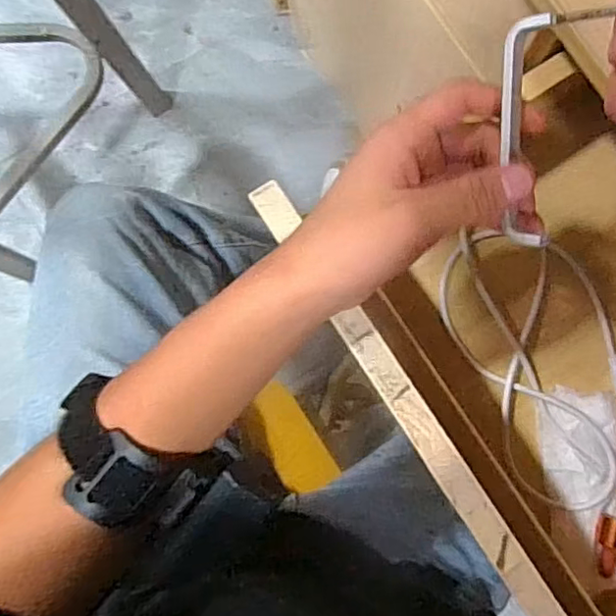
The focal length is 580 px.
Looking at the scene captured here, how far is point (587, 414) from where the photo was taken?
39.9 centimetres

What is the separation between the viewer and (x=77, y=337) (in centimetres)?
55.9

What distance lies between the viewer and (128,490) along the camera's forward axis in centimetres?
28.4

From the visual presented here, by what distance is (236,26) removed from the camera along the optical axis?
1.056 m

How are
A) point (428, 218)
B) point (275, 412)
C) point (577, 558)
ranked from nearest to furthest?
point (428, 218)
point (577, 558)
point (275, 412)

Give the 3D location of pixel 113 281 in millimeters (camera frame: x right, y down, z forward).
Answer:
(-169, -29, 570)

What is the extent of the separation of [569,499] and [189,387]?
288 millimetres

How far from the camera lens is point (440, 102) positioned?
25.1 cm

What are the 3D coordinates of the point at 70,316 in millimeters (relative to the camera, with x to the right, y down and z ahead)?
(-201, 2, 564)

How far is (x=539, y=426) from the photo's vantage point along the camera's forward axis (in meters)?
0.414

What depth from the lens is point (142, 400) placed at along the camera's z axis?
277 millimetres

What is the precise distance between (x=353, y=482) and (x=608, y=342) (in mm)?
281

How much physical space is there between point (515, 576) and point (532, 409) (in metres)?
0.142

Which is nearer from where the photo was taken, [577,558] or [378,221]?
[378,221]

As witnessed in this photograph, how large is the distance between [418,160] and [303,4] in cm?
67.9

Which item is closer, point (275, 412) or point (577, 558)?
point (577, 558)

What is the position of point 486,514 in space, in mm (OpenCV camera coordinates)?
(94, 105, 304)

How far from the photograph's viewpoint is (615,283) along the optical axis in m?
0.414

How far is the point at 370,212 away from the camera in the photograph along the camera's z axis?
0.244 meters

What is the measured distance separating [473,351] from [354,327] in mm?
147

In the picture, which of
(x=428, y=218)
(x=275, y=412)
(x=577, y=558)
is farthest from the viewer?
(x=275, y=412)

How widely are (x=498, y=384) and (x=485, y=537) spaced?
0.443ft
